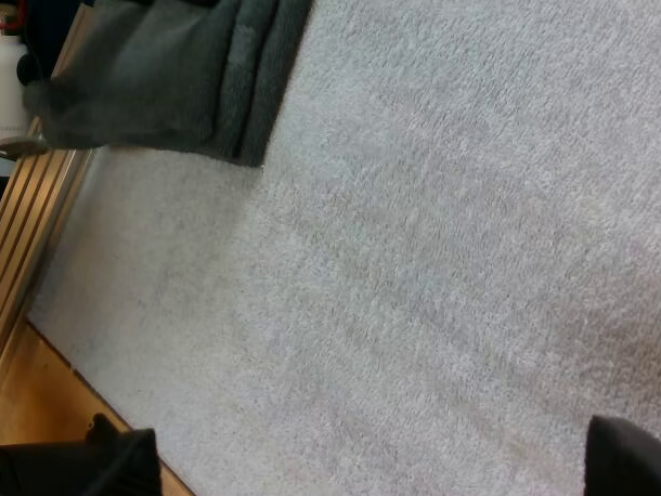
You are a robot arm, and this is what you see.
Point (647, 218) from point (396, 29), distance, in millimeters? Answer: Best guess: 182 mm.
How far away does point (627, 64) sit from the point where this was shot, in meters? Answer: Close to 0.311 m.
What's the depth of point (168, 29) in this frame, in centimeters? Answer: The camera is 42.9 cm from point (168, 29).
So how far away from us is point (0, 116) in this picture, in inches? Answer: It's 22.1 in away.
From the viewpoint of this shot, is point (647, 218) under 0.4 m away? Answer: Yes
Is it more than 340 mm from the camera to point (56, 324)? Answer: Yes
